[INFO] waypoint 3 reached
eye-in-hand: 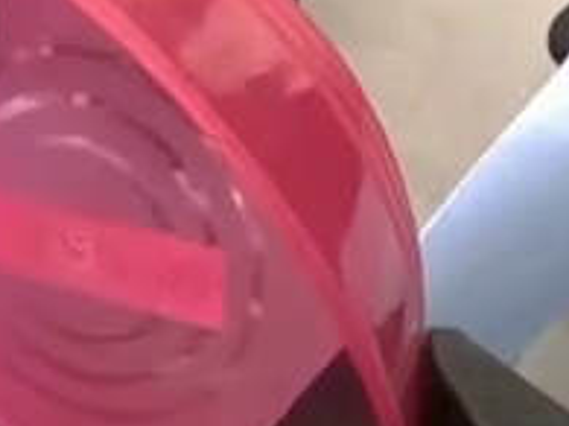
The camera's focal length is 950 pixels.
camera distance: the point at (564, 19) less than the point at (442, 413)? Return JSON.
{"value": false}

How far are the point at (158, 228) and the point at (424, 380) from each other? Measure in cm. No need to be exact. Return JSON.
{"value_cm": 6}

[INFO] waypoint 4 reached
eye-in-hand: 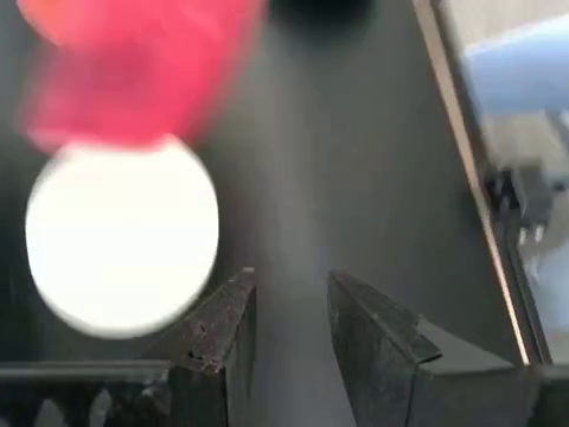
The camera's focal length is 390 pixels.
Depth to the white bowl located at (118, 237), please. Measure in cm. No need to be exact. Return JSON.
{"value_cm": 30}

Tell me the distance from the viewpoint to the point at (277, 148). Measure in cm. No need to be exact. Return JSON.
{"value_cm": 38}

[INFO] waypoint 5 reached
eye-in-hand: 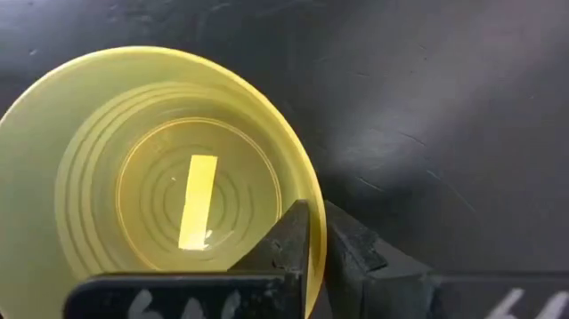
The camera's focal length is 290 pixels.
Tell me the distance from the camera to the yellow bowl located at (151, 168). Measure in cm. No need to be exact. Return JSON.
{"value_cm": 15}

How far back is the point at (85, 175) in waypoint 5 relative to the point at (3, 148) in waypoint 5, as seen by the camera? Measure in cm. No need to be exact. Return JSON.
{"value_cm": 3}

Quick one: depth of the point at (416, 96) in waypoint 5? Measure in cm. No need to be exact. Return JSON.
{"value_cm": 13}

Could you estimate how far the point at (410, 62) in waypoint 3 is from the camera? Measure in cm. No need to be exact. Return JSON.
{"value_cm": 170}

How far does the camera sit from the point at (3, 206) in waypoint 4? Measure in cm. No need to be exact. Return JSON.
{"value_cm": 35}

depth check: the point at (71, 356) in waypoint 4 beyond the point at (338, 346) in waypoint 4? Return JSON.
{"value": true}

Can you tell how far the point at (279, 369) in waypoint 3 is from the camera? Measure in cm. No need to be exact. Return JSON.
{"value_cm": 13}

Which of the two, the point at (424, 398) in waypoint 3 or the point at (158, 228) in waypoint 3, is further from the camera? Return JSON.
{"value": "point at (158, 228) in waypoint 3"}

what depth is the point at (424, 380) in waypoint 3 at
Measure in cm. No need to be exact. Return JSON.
{"value_cm": 9}

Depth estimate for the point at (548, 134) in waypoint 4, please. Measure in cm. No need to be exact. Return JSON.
{"value_cm": 124}

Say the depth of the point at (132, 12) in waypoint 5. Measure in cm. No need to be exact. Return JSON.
{"value_cm": 13}

